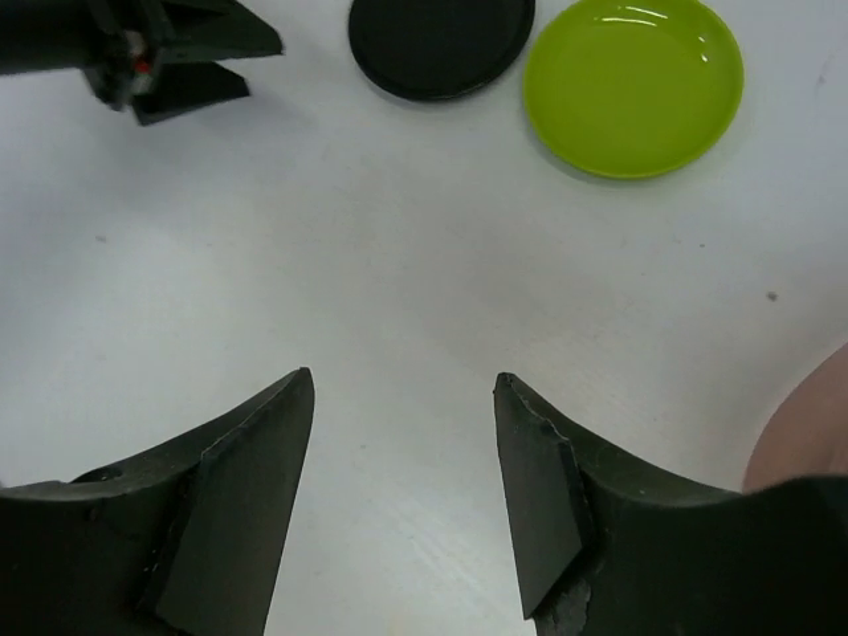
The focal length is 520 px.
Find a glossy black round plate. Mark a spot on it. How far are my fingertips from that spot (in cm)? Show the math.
Where the fingertips would meet: at (402, 383), depth ≈ 14.9 cm
Glossy black round plate: at (425, 49), depth ≈ 41.5 cm
Ahead = object depth - fingertip depth = 41.5 - 14.9 = 26.6 cm
Right of the fingertips ≈ 0.8 cm
Down from the fingertips ≈ -23.9 cm
Distance = √(ahead² + right² + down²) = √(26.6² + 0.8² + (-23.9)²) = 35.8 cm
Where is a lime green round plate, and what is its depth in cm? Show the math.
Position in the image: (634, 82)
Edge pixels: (525, 89), (742, 89)
Size in pixels = 742 - 525 = 217 px
Actual size ≈ 14.9 cm
Depth = focal length · actual size / size in pixels = 520 · 14.9 / 217 = 35.7 cm
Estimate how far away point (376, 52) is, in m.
0.422
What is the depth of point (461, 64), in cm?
40.6
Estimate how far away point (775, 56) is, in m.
0.372
